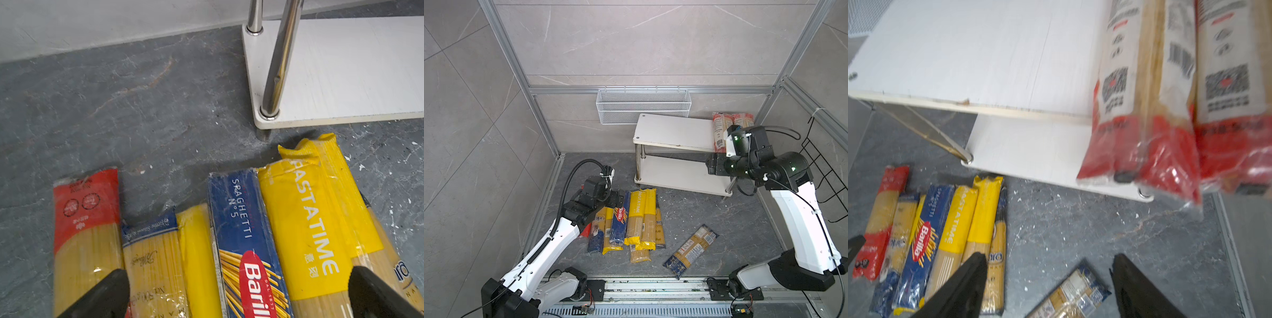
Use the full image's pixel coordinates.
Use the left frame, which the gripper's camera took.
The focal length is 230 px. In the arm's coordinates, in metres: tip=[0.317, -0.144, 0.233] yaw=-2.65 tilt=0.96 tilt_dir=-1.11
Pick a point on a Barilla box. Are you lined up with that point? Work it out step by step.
Barilla box: at (242, 228)
Spot straight below the gripper: (233, 285)
Offset right in the image: about 0.010 m
Offset up in the image: about 0.053 m
Image right, in the arm's axes = (cos(yaw), sin(yaw)) = (cos(-2.65), sin(-2.65)) = (-0.882, -0.472)
Image up, in the arm's axes = (-sin(yaw), cos(yaw)) = (0.472, -0.882)
Move = offset right * image right + offset up * image up = 0.010 * (-0.882, -0.472) + 0.053 * (0.472, -0.882) = (0.016, -0.051) m
Target = tip + move = (0.317, -0.144) + (0.016, -0.051) = (0.333, -0.195) m
Distance to move = sqrt(0.016^2 + (-0.051)^2) = 0.053 m
Lined up (within 0.02 m)? 0.053 >= 0.02, so no
